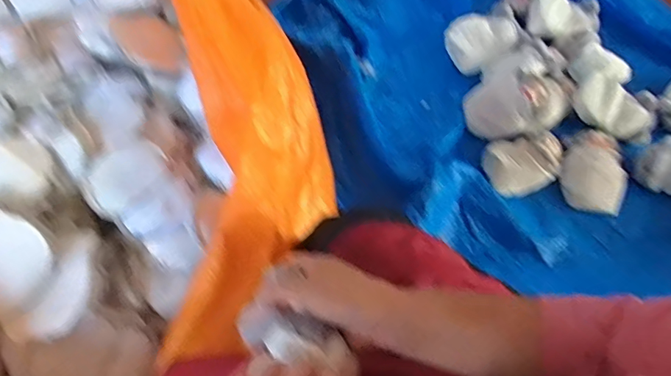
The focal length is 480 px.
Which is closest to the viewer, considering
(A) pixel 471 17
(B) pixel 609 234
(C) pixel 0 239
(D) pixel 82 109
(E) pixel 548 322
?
(E) pixel 548 322

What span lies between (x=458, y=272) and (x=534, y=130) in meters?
0.634

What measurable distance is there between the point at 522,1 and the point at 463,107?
312 millimetres

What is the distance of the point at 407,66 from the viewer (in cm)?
117.0

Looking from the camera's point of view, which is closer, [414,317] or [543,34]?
[414,317]

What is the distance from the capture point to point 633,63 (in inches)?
46.92

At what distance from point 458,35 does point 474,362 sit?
91.2 centimetres

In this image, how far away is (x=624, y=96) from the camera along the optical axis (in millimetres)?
1065

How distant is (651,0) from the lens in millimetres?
1165

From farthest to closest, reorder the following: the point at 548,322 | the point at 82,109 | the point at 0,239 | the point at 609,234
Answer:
the point at 609,234
the point at 82,109
the point at 0,239
the point at 548,322

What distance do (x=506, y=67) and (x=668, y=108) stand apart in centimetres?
35.6

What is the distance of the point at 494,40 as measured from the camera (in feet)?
3.708

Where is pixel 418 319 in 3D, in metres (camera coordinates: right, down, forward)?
(0.068, 0.108, 0.392)

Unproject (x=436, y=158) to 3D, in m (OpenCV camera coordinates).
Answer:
(0.207, -0.061, 0.980)

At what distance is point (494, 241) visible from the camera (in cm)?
98.2

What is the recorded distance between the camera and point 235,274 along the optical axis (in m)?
0.691

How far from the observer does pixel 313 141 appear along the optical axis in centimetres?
90.1

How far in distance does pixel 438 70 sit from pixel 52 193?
859 millimetres

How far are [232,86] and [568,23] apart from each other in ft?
2.849

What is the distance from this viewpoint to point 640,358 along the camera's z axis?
319mm

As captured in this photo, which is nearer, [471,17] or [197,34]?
[197,34]

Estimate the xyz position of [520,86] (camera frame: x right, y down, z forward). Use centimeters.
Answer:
(39.2, -21.6, 101.5)

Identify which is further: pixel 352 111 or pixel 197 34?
pixel 352 111
